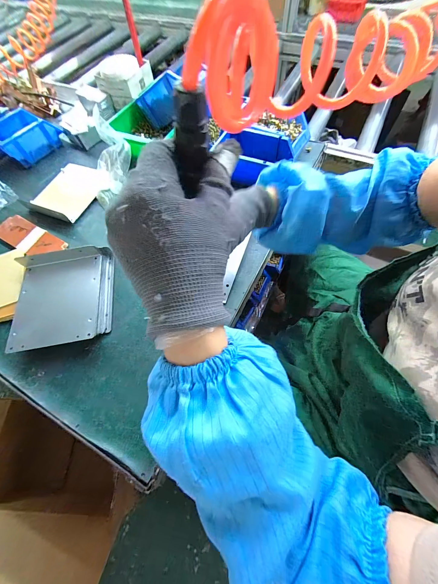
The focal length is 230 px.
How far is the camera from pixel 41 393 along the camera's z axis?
1.155 ft

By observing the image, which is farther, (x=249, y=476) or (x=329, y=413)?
(x=329, y=413)

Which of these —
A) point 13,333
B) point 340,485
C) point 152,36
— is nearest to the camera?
point 340,485

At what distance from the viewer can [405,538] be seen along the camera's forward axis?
0.425ft

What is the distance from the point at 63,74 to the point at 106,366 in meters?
1.10

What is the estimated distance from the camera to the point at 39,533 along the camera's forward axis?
637 millimetres

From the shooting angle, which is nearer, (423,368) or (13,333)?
(423,368)

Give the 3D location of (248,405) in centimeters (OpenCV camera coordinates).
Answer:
(1.7, 6.4, 13.1)

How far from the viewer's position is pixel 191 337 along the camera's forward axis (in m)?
0.14

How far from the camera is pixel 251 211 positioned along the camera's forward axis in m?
0.27

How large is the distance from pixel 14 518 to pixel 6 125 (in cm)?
104.4

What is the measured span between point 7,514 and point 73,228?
0.84 metres

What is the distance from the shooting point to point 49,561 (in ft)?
1.93

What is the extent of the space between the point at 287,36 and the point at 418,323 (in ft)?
3.88

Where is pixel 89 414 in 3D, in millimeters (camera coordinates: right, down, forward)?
(-188, 178, 338)

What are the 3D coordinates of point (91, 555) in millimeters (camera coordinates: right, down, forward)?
(-340, 703, 621)

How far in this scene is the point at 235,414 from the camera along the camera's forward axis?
130mm

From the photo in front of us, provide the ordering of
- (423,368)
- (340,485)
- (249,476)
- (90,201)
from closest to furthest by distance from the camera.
(249,476) → (340,485) → (423,368) → (90,201)

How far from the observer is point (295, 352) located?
50.5 cm

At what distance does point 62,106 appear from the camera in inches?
27.17

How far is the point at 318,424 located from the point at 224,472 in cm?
26.5

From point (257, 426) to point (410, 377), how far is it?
0.15 metres

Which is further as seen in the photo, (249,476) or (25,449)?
(25,449)
